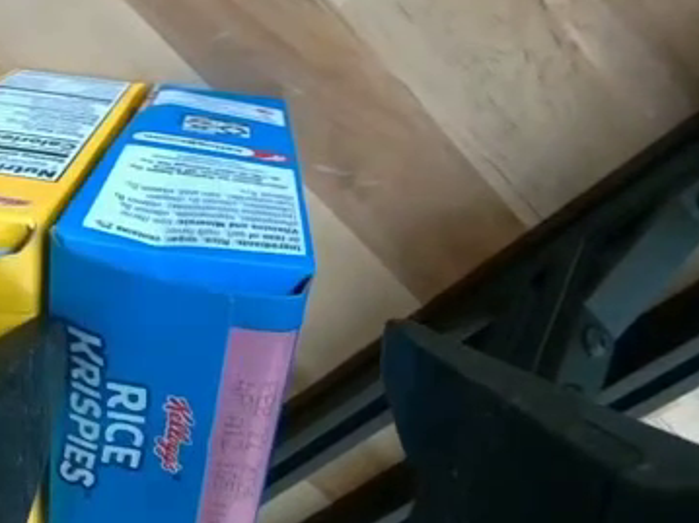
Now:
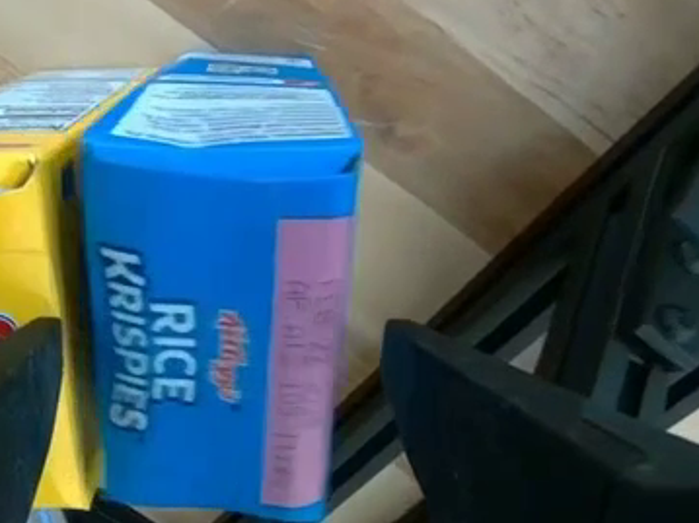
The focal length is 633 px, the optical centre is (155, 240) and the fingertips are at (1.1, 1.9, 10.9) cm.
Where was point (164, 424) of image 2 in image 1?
[109, 484]
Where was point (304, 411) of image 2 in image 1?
[237, 486]
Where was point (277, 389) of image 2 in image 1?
[214, 467]
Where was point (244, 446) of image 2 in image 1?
[179, 510]
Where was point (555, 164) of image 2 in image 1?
[489, 230]
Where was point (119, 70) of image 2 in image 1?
[102, 85]
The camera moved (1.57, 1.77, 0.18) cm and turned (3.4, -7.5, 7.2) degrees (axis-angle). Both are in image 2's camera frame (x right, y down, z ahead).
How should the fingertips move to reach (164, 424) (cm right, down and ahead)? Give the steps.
Same point in image 1: (109, 484)
Lens distortion: small
Without the rotation = (109, 484) rotated by (-3.4, 7.5, -7.2) degrees = (226, 527)
Parallax in y = 527 - 424 = 103 px
Pixels from centre = 527 - 240 = 287 px
Depth = (focal length * move down - pixels from centre * move ahead) / parallax = (633 * 1.77 - 287 * 0.18) / 103 = (1120.41 - 51.66) / 103 = 1068.75 / 103 = 10.4 cm
Right of the camera = (x - centre x) * depth / focal length = (164 - 155) * 10.4 / 633 = 0.1 cm
Down from the camera = (y - centre y) * depth / focal length = (424 - 240) * 10.4 / 633 = 3.0 cm
From the fingertips = (right, down, depth) - fingertips = (0.1, 3.0, 10.4) - (1.1, 1.9, 10.9) = (-1.0, 1.1, -0.5) cm
Would the fingertips close on that exact spot? yes
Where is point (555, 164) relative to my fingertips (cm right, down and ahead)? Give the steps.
Same point in image 1: (489, 230)
Lens distortion: small
Without the rotation = (489, 230) rotated by (-3.4, 7.5, -7.2) degrees = (601, 218)
Parallax in y = 218 - 164 = 54 px
Pixels from centre = 218 - 240 = -22 px
Depth = (focal length * move down - pixels from centre * move ahead) / parallax = (633 * 1.77 - (-22) * 0.18) / 54 = (1120.41 - (-3.96)) / 54 = 1124.37 / 54 = 20.8 cm
Right of the camera = (x - centre x) * depth / focal length = (555 - 155) * 20.8 / 633 = 13.1 cm
Down from the camera = (y - centre y) * depth / focal length = (164 - 240) * 20.8 / 633 = -2.5 cm
From the fingertips = (right, down, depth) - fingertips = (13.1, -2.5, 20.8) - (1.1, 1.9, 10.9) = (12.0, -4.4, 9.9) cm
Would the fingertips close on that exact spot? no
